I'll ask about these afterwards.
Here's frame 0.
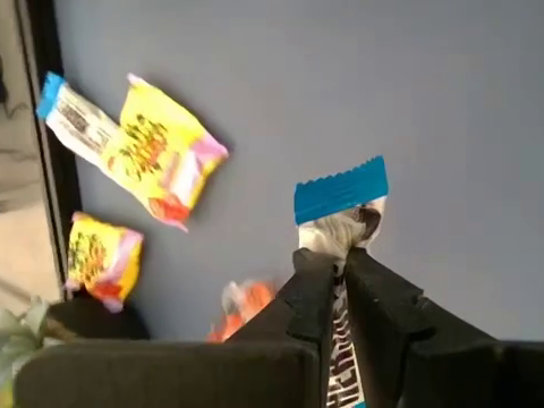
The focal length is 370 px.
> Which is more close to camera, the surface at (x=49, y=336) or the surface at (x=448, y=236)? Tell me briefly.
The surface at (x=448, y=236), it seems.
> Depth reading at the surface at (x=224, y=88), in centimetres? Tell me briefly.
Depth: 20.9 centimeters.
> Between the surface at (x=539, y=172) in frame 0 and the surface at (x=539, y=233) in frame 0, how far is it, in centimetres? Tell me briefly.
roughly 2.5 centimeters
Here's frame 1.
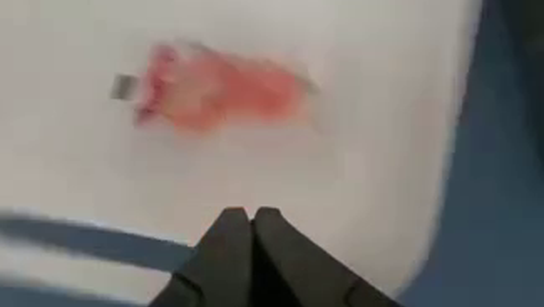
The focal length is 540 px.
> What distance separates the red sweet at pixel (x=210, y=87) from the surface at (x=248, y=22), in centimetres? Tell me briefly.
That's roughly 2.5 centimeters.
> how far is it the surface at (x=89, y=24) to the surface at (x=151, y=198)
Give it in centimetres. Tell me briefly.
They're about 6.2 centimeters apart.
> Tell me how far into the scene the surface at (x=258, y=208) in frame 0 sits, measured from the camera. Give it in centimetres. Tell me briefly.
Somewhere near 21.4 centimeters.
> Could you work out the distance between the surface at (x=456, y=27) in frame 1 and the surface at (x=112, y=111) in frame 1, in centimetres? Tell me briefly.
11.4 centimeters or so.
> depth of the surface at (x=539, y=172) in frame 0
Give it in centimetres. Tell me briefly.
Depth: 13.5 centimeters.
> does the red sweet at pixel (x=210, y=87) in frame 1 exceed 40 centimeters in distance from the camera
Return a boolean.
False
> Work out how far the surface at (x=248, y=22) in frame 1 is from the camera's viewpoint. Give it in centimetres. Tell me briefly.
Roughly 17.8 centimeters.
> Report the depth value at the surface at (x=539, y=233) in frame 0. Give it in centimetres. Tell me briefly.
About 13.9 centimeters from the camera.
